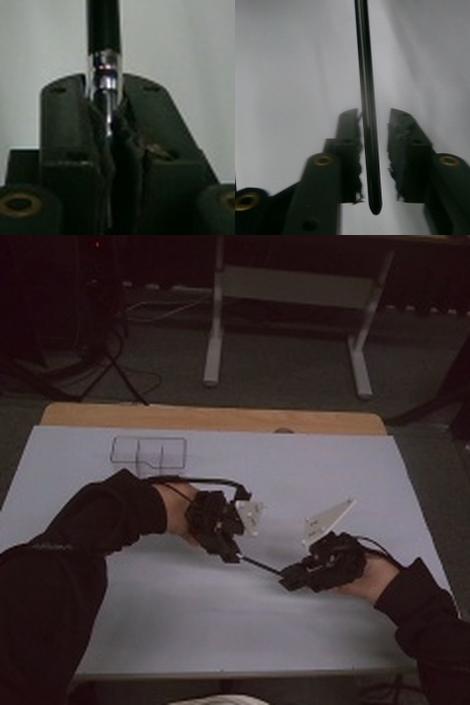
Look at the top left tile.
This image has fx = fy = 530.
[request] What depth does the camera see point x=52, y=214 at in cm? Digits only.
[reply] 7.1
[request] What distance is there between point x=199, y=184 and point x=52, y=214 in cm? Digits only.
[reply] 2.3
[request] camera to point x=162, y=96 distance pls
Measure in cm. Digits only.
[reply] 10.0
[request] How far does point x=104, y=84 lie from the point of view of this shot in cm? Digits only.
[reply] 9.9
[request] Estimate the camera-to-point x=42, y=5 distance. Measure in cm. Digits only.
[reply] 18.7
